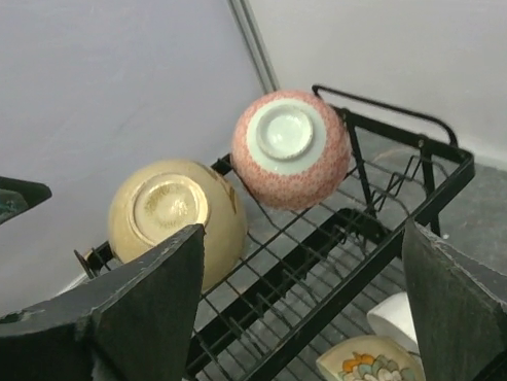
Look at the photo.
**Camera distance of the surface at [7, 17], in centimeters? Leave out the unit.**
67.2

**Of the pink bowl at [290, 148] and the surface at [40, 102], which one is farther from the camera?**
surface at [40, 102]

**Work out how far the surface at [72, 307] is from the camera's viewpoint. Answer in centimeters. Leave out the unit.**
8.5

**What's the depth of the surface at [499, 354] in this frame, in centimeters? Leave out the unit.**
6.9

